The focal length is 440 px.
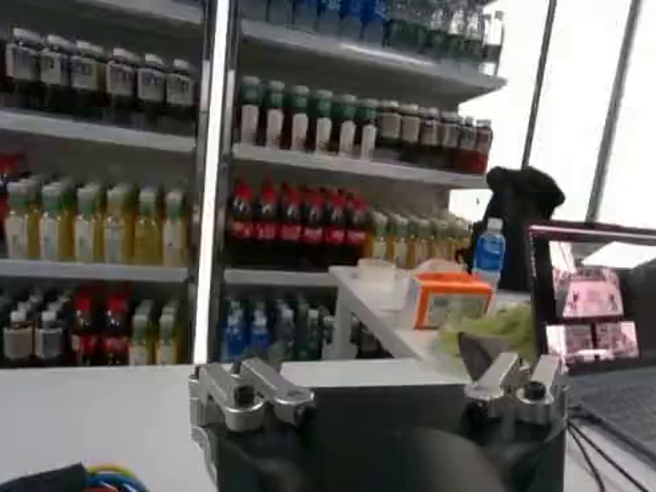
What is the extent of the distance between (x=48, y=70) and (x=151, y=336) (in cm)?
73.8

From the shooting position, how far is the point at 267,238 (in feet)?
4.390

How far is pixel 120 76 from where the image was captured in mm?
1210

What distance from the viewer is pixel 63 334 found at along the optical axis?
1242 mm

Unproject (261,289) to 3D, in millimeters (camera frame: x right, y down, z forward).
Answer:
(-226, 149, 1541)

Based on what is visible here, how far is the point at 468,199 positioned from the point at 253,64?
0.982m

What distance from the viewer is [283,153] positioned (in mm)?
1303

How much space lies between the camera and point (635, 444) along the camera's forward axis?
471mm

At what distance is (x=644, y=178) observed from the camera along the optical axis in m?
2.411

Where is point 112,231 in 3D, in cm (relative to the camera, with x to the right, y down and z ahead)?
(-57.1, -3.7, 122.8)

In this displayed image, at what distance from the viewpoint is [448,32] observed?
4.721 ft

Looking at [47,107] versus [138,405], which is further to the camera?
[47,107]

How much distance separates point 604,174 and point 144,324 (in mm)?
2366

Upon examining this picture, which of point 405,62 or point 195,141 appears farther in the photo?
point 405,62

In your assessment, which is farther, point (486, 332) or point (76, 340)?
point (76, 340)

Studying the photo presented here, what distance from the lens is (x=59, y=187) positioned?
1.214 m

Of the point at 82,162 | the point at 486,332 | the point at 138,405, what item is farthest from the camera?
the point at 82,162

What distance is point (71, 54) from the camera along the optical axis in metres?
1.185

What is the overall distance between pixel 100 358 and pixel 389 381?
1000 millimetres

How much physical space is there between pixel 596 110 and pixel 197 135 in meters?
2.142

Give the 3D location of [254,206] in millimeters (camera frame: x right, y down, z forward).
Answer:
(-216, -117, 1345)

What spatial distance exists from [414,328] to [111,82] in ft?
3.302

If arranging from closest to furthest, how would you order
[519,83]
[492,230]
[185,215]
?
[492,230], [185,215], [519,83]
